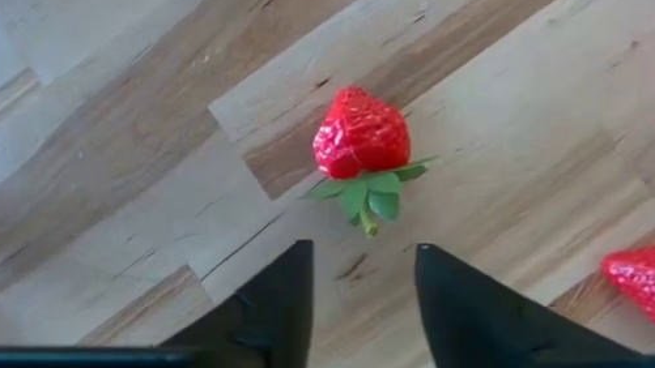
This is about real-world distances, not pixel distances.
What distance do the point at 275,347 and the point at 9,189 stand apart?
154 millimetres

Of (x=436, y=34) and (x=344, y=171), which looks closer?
(x=344, y=171)

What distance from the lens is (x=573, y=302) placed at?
0.494ft

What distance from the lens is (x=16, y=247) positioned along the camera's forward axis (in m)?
0.159

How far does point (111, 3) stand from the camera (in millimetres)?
163

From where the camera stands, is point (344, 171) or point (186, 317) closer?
point (344, 171)

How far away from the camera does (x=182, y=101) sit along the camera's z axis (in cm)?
16.0

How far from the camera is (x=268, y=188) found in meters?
0.157

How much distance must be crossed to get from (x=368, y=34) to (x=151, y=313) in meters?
0.132

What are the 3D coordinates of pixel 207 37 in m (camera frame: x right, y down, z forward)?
(-0.046, -0.056, 0.161)

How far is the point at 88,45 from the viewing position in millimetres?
163

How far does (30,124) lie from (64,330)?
0.263 ft

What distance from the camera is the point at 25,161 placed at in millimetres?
161

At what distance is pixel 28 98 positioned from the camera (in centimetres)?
16.2

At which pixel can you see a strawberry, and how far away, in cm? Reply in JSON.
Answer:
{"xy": [358, 135], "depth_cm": 12.7}

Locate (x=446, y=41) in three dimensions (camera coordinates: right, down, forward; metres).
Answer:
(0.044, -0.053, 0.158)

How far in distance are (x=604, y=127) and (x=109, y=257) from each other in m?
0.189
